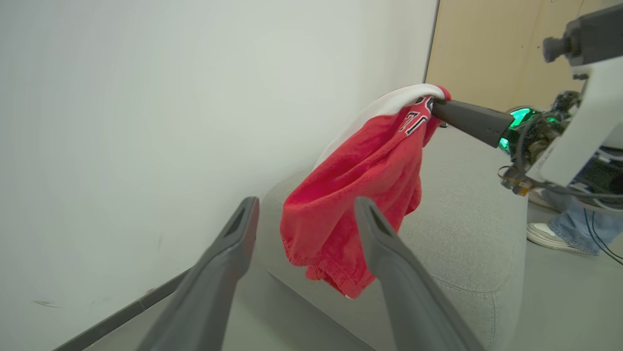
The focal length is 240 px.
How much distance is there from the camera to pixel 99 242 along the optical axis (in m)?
0.549

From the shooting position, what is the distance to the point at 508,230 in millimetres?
460

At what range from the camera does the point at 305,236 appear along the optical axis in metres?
0.204

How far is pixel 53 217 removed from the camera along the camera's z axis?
0.475m

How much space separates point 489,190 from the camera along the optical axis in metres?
0.561

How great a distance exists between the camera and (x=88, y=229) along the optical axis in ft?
1.729

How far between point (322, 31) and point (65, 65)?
766 mm

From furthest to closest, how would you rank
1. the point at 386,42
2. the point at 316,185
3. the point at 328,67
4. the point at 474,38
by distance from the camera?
1. the point at 474,38
2. the point at 386,42
3. the point at 328,67
4. the point at 316,185

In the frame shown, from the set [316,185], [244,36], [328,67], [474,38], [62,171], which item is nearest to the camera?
[316,185]

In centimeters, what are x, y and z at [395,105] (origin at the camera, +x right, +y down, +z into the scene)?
(6.9, -5.8, 20.1)

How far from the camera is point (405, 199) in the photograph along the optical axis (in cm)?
20.5

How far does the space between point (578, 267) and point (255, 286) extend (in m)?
1.156

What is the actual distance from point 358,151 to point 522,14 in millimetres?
1907

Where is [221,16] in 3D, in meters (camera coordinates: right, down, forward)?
(-0.233, -0.411, 0.629)

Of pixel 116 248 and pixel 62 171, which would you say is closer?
pixel 62 171

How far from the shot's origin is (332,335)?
24.20 inches

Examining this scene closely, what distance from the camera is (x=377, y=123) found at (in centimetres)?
20.2

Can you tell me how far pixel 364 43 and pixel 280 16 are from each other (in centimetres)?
52.7

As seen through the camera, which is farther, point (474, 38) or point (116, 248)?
point (474, 38)

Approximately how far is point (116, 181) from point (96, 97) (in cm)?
18.8

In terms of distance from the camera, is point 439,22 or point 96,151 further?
point 439,22

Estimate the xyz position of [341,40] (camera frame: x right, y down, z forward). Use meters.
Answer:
(0.121, -0.554, 1.003)

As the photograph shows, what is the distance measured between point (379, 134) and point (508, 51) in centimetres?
184.0
